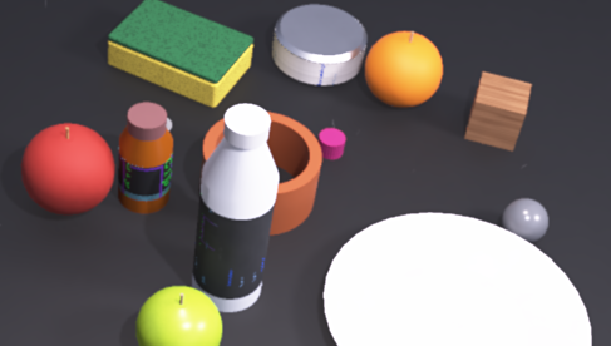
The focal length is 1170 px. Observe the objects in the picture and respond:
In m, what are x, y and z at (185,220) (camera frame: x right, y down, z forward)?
(-0.096, 0.038, 0.932)

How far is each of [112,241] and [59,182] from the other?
0.066 metres

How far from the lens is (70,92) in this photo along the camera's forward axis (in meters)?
1.024

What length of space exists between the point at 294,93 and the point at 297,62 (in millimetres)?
29

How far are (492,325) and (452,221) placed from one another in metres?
0.096

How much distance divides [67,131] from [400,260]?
277mm

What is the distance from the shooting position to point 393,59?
102.3 centimetres

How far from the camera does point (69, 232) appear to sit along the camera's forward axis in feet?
2.975

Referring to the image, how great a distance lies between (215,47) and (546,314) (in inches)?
14.56

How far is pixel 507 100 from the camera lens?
3.355ft

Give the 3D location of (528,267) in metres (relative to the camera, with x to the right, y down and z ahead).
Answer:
(0.173, 0.074, 0.926)

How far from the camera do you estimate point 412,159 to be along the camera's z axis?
1.018 m

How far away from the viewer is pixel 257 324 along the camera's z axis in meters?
0.868

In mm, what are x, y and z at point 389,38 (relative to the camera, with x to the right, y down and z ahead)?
(74, -119, 1039)

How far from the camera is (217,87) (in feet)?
3.335

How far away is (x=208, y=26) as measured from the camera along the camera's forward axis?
3.479ft

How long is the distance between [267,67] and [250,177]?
1.036 feet

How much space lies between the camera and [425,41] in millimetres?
1039
